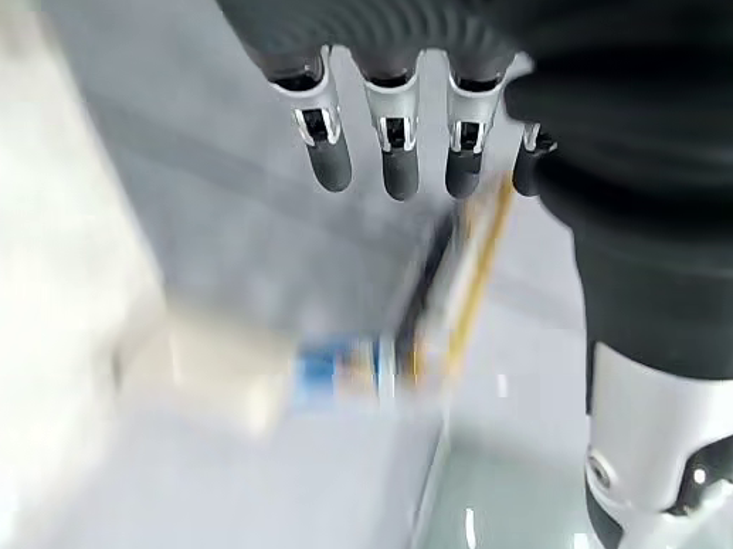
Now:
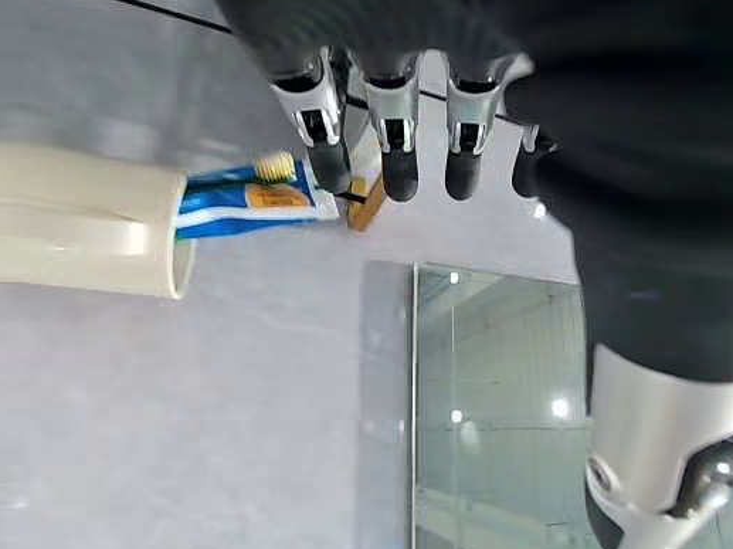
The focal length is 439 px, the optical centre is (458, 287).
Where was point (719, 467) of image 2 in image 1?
on the gripper
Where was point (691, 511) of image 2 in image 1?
on the gripper
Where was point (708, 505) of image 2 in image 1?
on the gripper
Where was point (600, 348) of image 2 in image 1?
on the gripper
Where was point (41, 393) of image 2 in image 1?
[126, 501]
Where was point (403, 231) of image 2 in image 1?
[416, 415]
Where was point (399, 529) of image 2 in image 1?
out of view
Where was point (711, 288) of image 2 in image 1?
on the gripper
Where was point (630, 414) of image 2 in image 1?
on the gripper
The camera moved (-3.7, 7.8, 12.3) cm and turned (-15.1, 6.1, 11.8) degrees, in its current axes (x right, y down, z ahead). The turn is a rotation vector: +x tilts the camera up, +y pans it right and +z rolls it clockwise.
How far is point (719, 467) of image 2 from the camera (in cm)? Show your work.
Match in image 1: it moves with the camera, so can't triangulate
Depth ≈ 7.1 cm
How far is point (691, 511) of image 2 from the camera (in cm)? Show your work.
Match in image 1: it moves with the camera, so can't triangulate
Depth ≈ 7.7 cm
